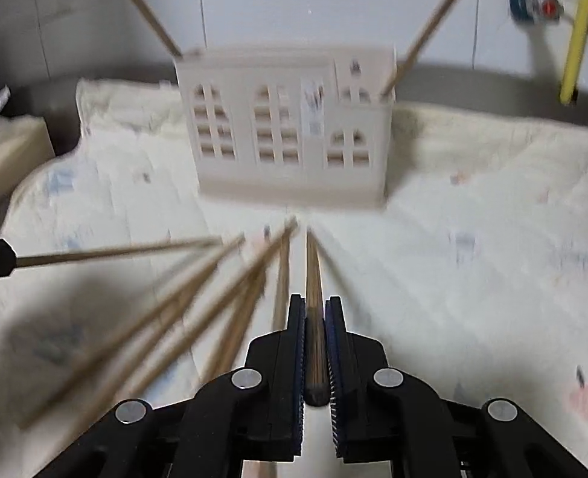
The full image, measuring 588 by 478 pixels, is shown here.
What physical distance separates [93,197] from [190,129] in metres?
0.155

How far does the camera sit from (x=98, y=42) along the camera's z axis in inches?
17.61

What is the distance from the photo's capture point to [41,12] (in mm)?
426

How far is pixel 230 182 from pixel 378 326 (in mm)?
202

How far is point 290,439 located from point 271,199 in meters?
0.298

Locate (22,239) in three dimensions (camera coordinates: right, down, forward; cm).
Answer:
(-30.1, 0.6, 33.2)

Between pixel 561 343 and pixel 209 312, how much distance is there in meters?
0.251

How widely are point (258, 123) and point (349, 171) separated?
91mm

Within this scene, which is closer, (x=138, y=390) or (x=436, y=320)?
(x=138, y=390)

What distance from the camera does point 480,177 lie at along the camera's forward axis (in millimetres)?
371

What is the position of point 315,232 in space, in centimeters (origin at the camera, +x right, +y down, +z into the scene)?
(1.9, -0.5, 32.2)

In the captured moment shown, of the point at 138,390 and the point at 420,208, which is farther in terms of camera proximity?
the point at 420,208

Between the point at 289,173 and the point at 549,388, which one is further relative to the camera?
the point at 289,173

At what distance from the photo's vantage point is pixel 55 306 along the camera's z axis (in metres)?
0.262

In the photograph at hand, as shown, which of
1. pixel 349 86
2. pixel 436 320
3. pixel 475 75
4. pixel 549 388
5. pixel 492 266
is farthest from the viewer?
pixel 475 75

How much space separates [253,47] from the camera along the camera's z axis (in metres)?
0.328

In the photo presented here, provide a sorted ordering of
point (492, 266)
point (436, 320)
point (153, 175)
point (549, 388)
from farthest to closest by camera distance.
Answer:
point (153, 175) > point (492, 266) > point (436, 320) > point (549, 388)

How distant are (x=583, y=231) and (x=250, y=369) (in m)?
0.369

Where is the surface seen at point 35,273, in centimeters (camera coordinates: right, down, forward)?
(-24.7, 3.7, 29.2)

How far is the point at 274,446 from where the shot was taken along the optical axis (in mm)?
68

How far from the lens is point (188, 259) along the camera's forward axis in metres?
0.305

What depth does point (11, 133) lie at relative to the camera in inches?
17.88

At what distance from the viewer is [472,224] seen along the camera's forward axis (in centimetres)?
31.6
